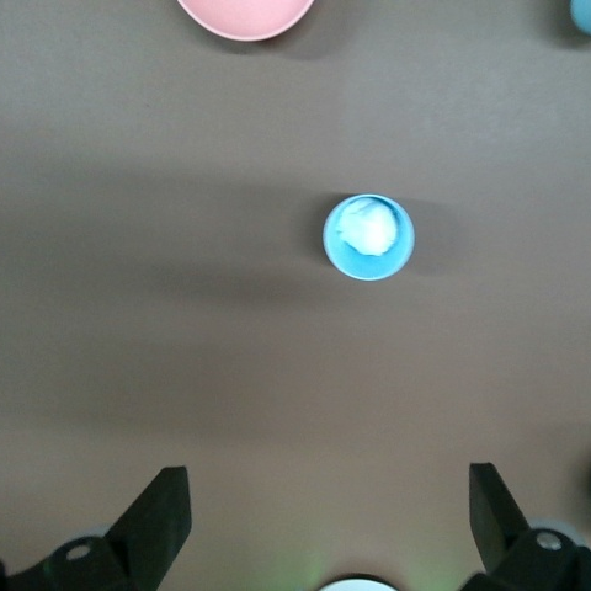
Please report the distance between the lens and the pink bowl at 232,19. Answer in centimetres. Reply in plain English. It's about 41.2 centimetres away.
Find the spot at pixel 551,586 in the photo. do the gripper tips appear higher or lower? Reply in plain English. In the photo, the gripper tips appear higher than the spot at pixel 551,586.
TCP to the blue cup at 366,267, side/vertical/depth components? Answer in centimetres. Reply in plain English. I'd say 1.7 centimetres right, 5.4 centimetres up and 30.2 centimetres forward.
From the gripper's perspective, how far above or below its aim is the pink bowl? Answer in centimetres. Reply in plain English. Roughly 27.2 centimetres up.
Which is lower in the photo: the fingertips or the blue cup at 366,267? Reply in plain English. In the photo, the fingertips appear lower than the blue cup at 366,267.
